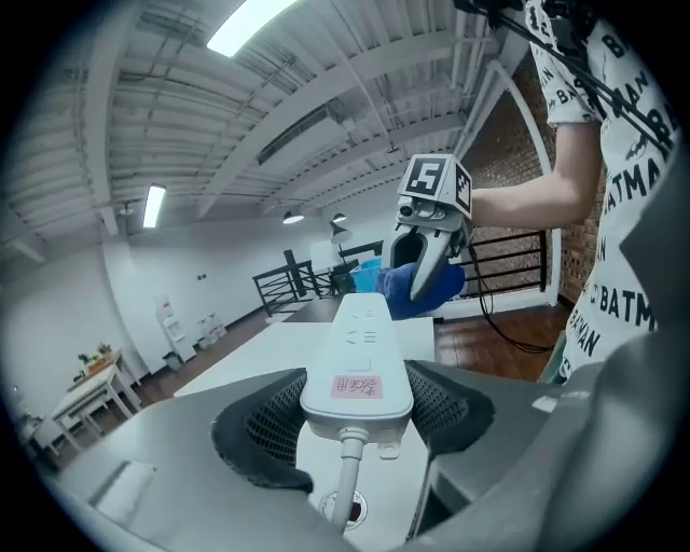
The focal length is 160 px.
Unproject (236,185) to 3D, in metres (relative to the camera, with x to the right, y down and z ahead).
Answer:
(-2.343, -1.932, 2.744)

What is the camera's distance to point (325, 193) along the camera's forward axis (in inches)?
189.76

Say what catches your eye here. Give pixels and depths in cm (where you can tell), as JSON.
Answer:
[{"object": "long white plastic power strip", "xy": [358, 345], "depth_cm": 11.3}, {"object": "white cable", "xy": [347, 473]}, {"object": "small pink label", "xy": [356, 385], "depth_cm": 8.5}]

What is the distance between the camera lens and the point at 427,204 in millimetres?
194

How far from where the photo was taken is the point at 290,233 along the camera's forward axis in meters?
4.873

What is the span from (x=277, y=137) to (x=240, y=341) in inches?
133.79

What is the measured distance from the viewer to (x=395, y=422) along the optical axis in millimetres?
63

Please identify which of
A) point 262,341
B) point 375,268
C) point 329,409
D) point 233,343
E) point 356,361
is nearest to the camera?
point 329,409

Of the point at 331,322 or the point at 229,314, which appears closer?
the point at 331,322

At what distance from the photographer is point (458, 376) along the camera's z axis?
0.221 feet

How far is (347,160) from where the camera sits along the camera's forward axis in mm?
2930

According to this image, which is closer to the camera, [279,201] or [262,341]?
[262,341]

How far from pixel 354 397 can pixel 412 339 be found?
40.3cm

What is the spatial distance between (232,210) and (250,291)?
2163 mm

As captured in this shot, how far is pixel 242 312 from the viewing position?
3.534m

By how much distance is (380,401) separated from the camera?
0.073m

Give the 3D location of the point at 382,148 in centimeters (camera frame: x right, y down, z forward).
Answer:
(65.4, -252.4, 263.1)

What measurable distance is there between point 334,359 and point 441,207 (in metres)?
0.212
